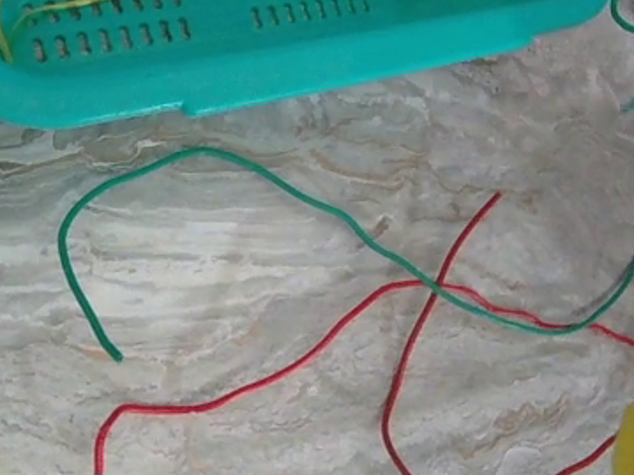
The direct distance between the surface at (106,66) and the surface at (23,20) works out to four centimetres.
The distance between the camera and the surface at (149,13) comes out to twenty-nine centimetres.
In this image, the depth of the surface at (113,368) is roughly twenty-seven centimetres.
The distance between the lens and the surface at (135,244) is twenty-eight centimetres.
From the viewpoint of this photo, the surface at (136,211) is twenty-eight centimetres away.
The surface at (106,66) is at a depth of twenty-eight centimetres.
